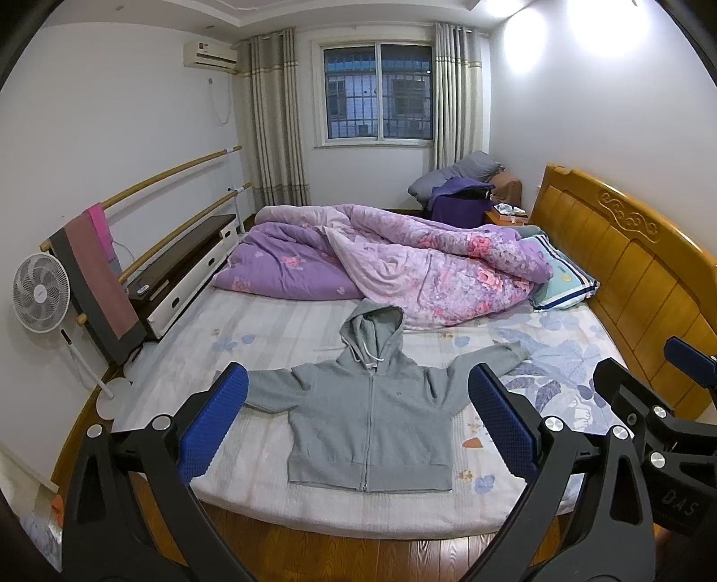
The purple quilt at pixel (426,269) has a depth from the camera of one hundred nineteen centimetres.
The grey zip-up hoodie at pixel (370,421) is at a depth of seventy-four centimetres.
distance from the purple quilt at pixel (426,269) to the bed at pixel (251,327) is roughly seventy-nine centimetres
Between the bed at pixel (251,327) and point (448,117), the greater distance from the camera belongs to point (448,117).
From the viewpoint of this photo, the hood at pixel (372,327) is one hundred five centimetres away.
Of point (247,214) and point (270,301), the more distant from the viewpoint is point (247,214).
